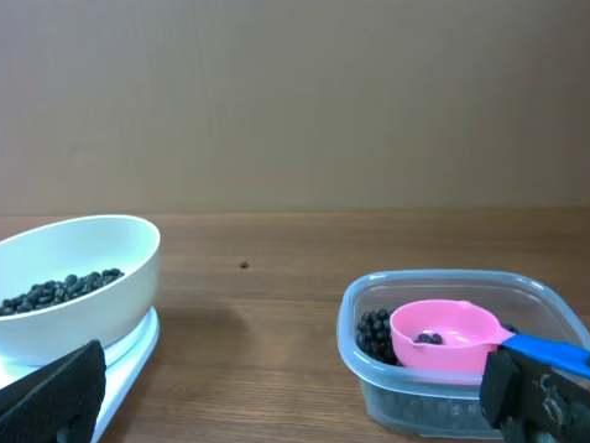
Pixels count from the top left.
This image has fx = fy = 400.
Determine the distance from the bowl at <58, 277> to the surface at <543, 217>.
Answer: 0.614 m
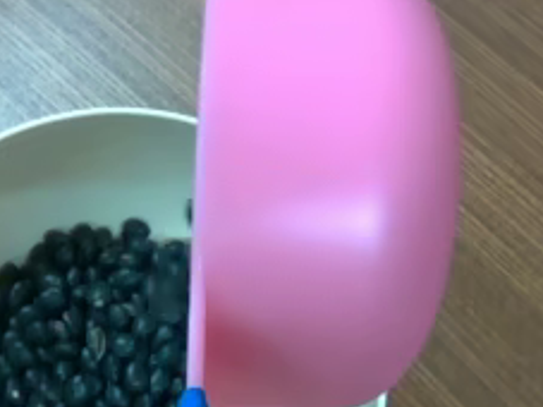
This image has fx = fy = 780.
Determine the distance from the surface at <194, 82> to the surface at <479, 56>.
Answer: 0.135 m
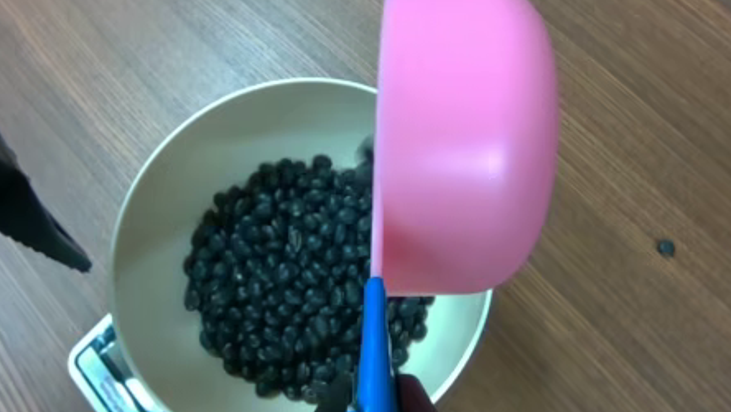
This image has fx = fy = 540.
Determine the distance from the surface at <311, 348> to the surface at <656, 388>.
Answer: 0.195 m
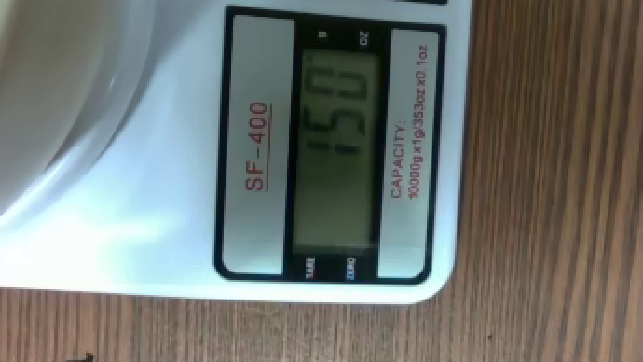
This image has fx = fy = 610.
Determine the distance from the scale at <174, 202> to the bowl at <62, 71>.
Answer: 0.064 m
